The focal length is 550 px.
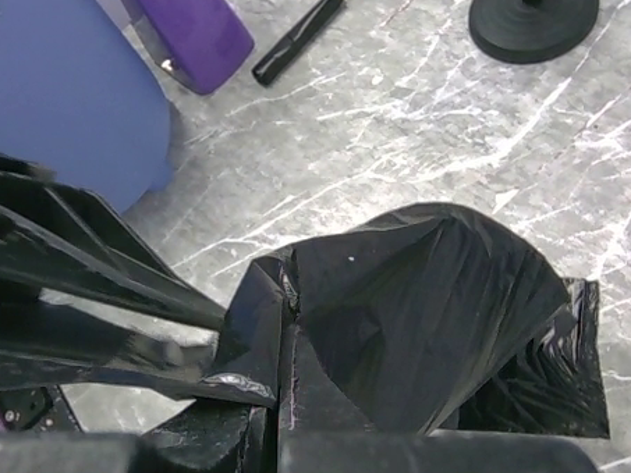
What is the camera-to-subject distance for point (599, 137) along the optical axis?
17.84 inches

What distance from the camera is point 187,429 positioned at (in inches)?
3.02

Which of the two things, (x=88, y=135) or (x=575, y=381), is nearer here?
(x=575, y=381)

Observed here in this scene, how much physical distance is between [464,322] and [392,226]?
45 millimetres

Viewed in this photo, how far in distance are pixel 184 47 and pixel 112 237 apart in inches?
16.27

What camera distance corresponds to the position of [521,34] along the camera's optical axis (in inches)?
19.57

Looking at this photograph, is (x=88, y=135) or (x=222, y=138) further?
(x=222, y=138)

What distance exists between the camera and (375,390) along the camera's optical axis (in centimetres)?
18.1

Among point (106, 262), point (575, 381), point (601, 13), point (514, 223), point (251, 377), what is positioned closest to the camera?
point (251, 377)

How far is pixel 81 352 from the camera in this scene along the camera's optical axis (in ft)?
0.552

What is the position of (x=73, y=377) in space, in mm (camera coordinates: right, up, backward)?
(-75, -44, -166)

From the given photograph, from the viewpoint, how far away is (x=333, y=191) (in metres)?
0.511

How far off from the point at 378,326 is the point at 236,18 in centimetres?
48.4

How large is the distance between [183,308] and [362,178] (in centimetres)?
35.0

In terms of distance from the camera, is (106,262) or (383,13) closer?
(106,262)

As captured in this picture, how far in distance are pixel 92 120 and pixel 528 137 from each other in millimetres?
371

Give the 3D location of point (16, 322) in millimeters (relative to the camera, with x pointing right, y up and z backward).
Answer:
(-95, -27, -170)

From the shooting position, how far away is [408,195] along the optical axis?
1.595 feet

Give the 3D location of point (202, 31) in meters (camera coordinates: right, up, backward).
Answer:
(-0.114, 0.206, -0.560)

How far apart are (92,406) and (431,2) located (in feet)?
1.692

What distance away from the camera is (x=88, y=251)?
175 millimetres

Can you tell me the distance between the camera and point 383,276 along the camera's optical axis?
7.35 inches

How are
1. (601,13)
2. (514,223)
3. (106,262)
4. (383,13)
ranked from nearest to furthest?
(106,262) < (514,223) < (601,13) < (383,13)
